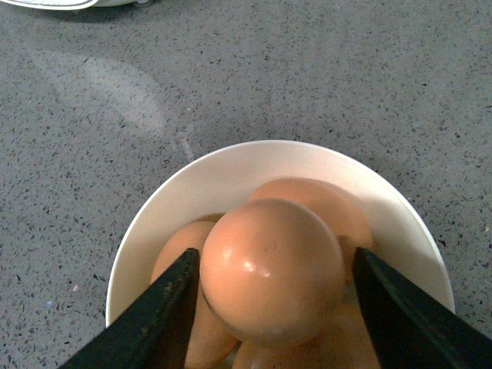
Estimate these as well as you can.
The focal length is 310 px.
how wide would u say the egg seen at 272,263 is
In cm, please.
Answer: roughly 3.8 cm
